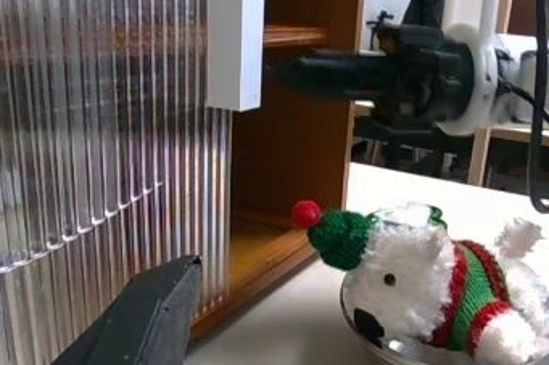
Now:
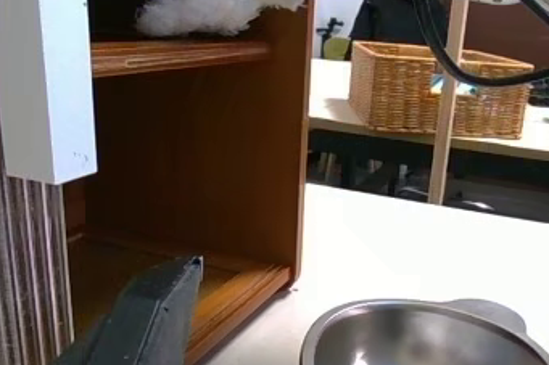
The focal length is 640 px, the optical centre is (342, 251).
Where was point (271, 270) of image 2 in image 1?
hidden
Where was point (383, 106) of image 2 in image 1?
hidden
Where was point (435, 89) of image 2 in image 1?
hidden
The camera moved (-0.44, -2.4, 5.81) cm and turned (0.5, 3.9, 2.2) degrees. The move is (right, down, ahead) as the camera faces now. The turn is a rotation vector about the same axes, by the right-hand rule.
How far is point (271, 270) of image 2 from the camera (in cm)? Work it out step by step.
In image 1: hidden, so can't triangulate
Depth by eye ~ 43.3 cm
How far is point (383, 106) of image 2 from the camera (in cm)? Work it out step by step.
In image 1: hidden, so can't triangulate
Depth by eye ~ 103.3 cm
